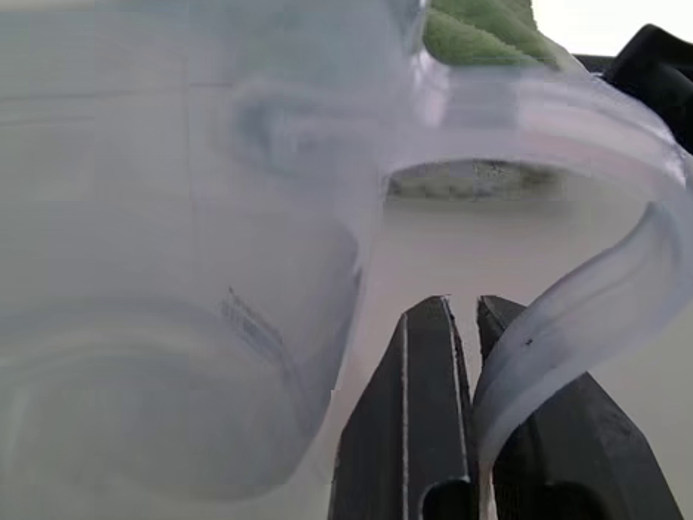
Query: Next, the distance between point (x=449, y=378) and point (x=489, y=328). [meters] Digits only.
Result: 0.013
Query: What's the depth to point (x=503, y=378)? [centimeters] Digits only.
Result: 6.8
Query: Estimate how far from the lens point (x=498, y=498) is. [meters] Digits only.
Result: 0.065
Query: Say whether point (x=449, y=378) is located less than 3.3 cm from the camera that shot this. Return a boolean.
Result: False
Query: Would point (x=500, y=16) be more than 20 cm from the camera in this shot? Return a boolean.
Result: True
